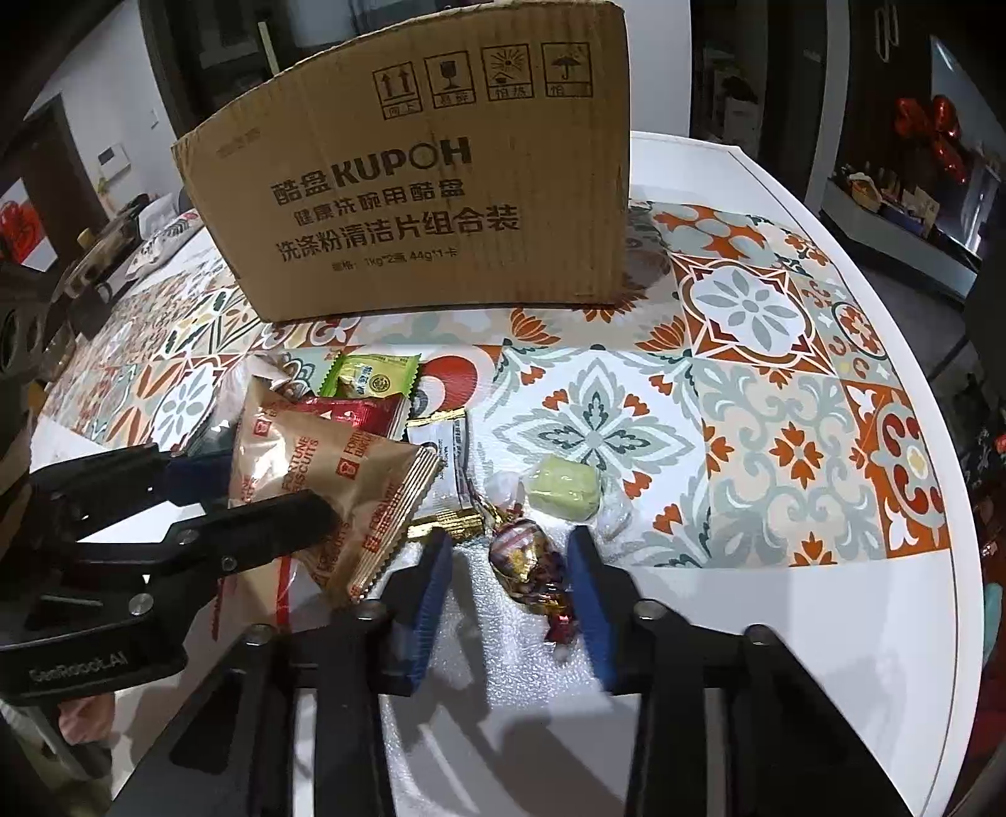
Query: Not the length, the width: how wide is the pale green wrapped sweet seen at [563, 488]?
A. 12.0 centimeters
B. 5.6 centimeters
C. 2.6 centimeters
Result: C.
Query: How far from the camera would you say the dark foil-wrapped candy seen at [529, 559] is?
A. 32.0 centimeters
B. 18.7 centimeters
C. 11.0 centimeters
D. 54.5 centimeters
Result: C.
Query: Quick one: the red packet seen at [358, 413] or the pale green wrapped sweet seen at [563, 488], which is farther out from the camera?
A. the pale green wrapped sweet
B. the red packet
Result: B.
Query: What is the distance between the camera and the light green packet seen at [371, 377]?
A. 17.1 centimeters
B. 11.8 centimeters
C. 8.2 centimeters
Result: A.
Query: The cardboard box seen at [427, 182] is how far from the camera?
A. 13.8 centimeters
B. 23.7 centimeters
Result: A.
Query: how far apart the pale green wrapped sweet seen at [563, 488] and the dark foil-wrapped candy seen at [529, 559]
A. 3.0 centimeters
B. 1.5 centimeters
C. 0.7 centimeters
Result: A.
